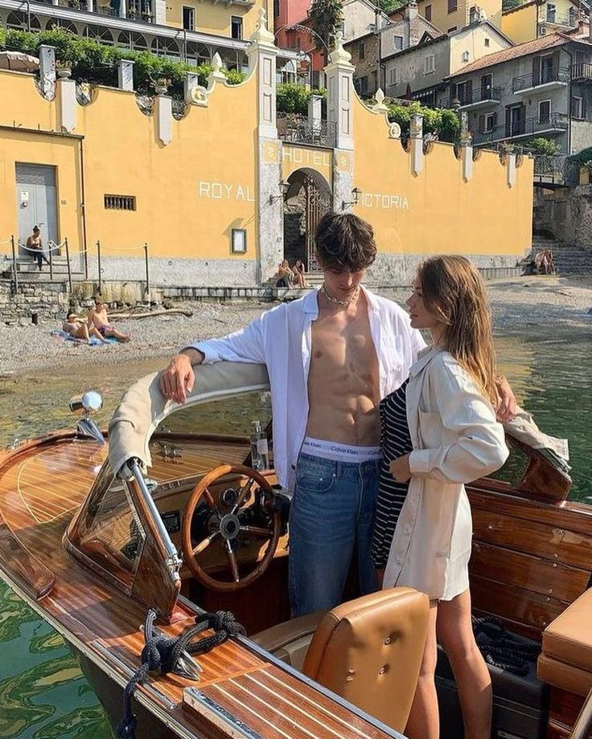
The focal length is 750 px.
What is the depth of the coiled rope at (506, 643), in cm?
314.3
